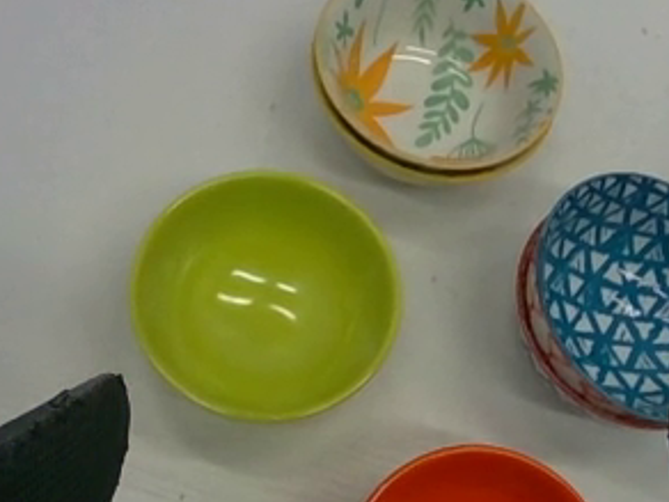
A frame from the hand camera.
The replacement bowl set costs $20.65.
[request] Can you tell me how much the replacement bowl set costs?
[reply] $20.65
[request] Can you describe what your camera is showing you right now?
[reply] I see several colourful bowls on a white surface, some of them stacked, with a dark gripper finger at the lower left.
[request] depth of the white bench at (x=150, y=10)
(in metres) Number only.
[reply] 0.492
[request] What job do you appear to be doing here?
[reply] Probably stacking or sorting bowls
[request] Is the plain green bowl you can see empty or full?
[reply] Empty
